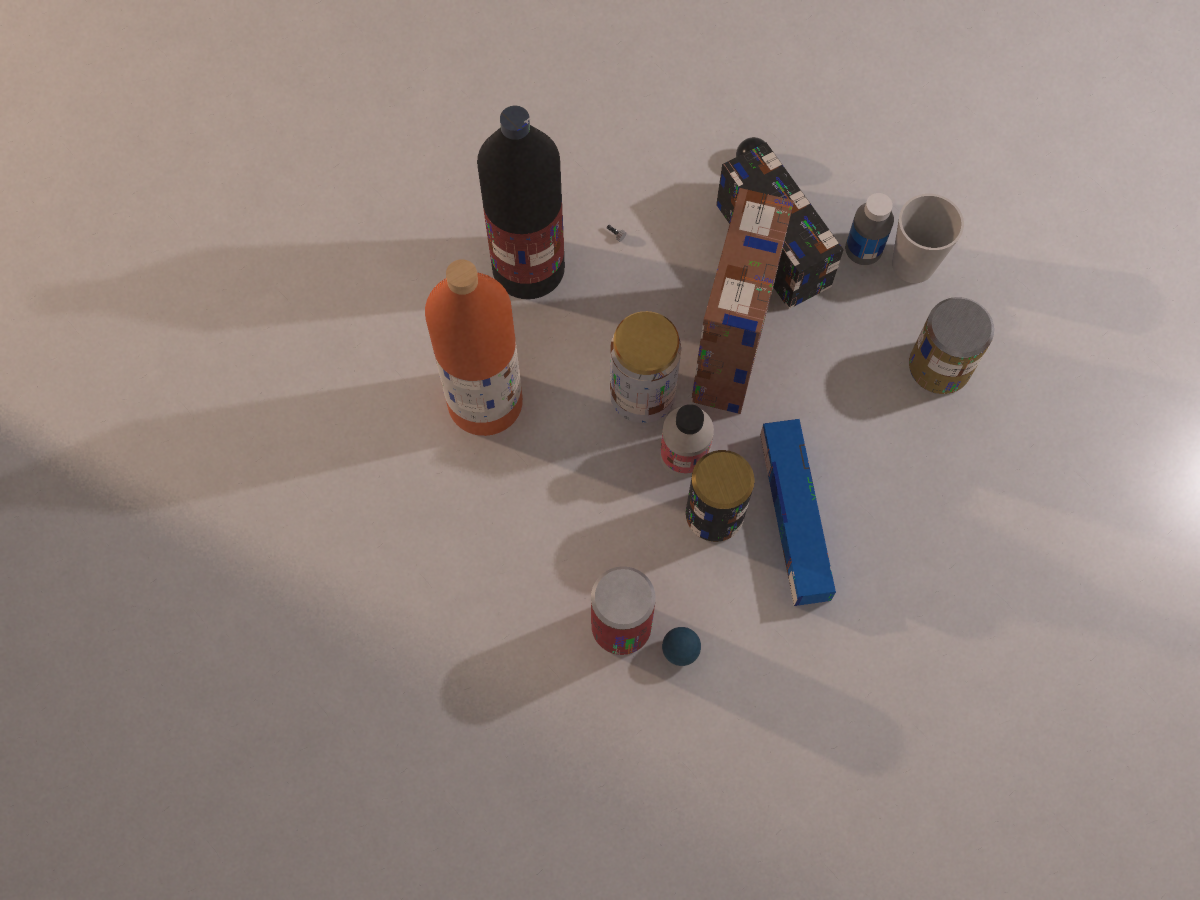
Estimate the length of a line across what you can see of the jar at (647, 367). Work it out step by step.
Actual size ≈ 7.3 cm
Edges: (610, 367), (678, 367)
Size in the image = 678 - 610 = 68 px
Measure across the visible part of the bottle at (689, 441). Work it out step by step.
Actual size ≈ 5.3 cm
Edges: (662, 436), (710, 445)
Size in the image = √((710 - 662)² + (445 - 436)²) = 49 px
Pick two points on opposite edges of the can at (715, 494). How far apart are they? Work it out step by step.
Actual size ≈ 6.3 cm
Edges: (690, 487), (747, 504)
Size in the image = √((747 - 690)² + (504 - 487)²) = 59 px
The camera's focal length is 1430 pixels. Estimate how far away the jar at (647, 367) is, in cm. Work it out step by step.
Depth = focal length · actual size / size in the image = 1430 · 7.3 / 68 = 153.5 cm
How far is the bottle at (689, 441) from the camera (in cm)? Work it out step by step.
Depth = focal length · actual size / size in the image = 1430 · 5.3 / 49 = 154.7 cm
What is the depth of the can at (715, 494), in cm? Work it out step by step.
Depth = focal length · actual size / size in the image = 1430 · 6.3 / 59 = 152.7 cm
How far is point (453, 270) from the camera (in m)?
1.382
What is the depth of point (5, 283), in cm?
172.6
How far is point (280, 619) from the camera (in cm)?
157.6
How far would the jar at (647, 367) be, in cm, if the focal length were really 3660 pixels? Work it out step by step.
Depth = focal length · actual size / size in the image = 3660 · 7.3 / 68 = 392.9 cm
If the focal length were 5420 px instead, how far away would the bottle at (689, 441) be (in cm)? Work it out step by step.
Depth = focal length · actual size / size in the image = 5420 · 5.3 / 49 = 586.2 cm
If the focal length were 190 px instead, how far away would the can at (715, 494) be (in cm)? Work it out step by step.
Depth = focal length · actual size / size in the image = 190 · 6.3 / 59 = 20.3 cm
